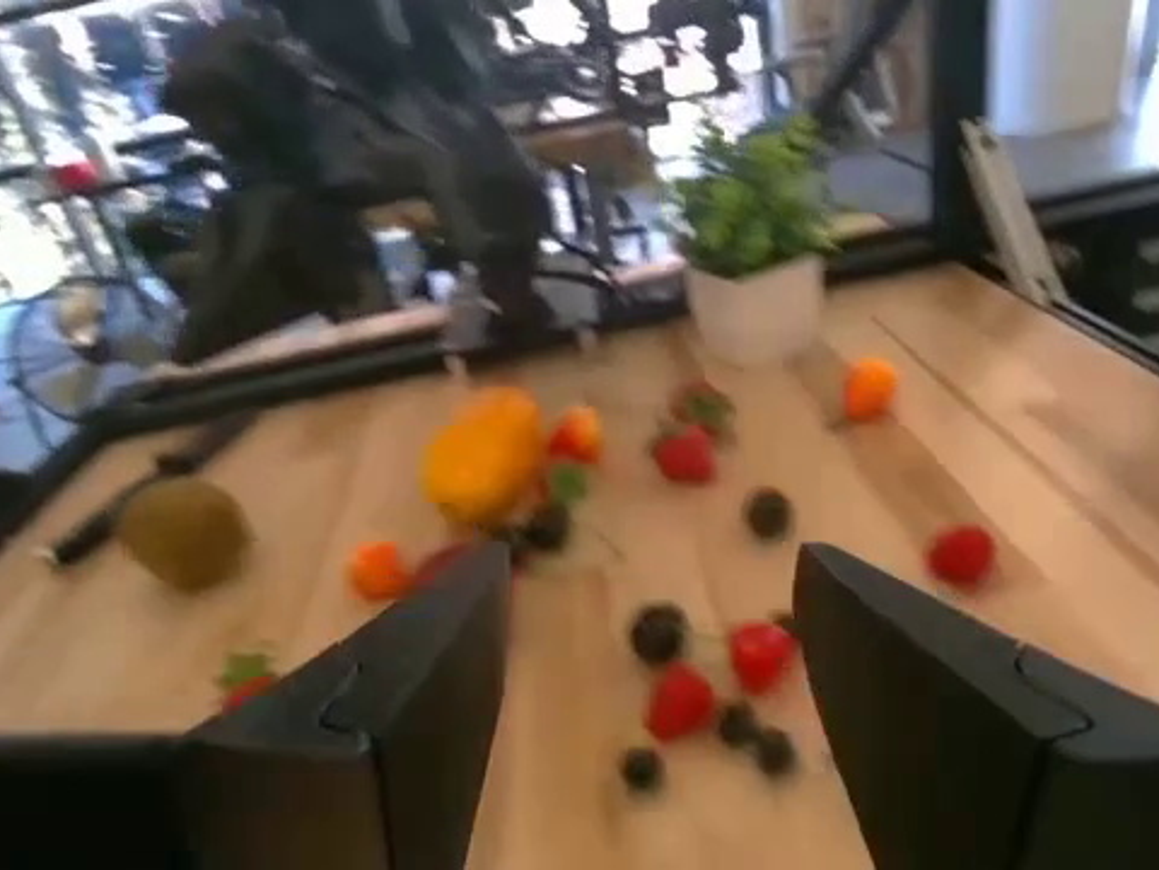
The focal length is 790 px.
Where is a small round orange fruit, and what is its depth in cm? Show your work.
Position in the image: (870, 373)
Opposite edges: (870, 358), (870, 419)
Size in pixels = 419 - 358 = 61 px
Actual size ≈ 3.5 cm
Depth = focal length × actual size / size in pixels = 790 × 3.5 / 61 = 45.3 cm
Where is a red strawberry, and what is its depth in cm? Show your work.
Position in the image: (682, 702)
Opposite edges: (671, 738), (694, 669)
Size in pixels = √((694 - 671)² + (738 - 669)²) = 73 px
Actual size ≈ 2.5 cm
Depth = focal length × actual size / size in pixels = 790 × 2.5 / 73 = 27.1 cm
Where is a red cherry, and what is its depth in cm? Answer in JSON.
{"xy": [962, 554], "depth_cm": 31.4}
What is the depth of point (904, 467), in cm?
39.9
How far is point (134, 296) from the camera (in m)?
3.172
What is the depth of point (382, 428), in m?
0.570
